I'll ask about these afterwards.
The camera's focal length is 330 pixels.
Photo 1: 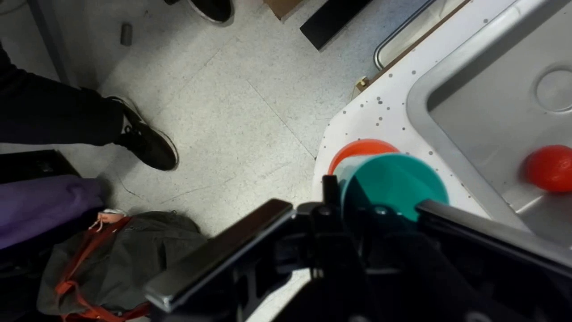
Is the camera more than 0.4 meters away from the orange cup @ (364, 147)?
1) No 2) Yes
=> 1
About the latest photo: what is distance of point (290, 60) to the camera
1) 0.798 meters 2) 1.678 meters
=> 1
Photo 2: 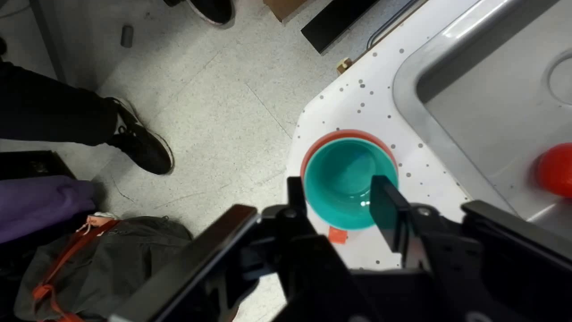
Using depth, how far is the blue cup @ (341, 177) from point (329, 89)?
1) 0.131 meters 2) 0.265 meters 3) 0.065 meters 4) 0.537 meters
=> 3
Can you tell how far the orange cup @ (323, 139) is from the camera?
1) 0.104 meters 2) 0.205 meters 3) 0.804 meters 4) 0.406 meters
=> 2
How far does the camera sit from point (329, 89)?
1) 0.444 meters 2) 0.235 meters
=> 2
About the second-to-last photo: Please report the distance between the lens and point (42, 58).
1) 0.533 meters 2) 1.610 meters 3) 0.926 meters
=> 3
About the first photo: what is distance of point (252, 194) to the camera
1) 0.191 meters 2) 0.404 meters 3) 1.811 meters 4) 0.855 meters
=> 4
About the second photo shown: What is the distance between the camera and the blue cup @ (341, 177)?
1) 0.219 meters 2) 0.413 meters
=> 1
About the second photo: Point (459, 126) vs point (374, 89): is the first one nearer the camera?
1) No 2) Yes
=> 1
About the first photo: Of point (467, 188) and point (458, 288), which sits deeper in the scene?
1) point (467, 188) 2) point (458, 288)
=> 1
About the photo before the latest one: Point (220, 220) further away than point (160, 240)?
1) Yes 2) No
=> 1
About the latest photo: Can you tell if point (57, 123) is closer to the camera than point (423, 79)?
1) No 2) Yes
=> 1
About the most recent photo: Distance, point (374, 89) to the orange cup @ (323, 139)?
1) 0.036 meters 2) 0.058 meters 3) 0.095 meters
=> 2
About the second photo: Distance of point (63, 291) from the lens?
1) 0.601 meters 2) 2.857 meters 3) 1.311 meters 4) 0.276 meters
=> 1
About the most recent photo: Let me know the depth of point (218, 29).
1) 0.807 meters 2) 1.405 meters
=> 1
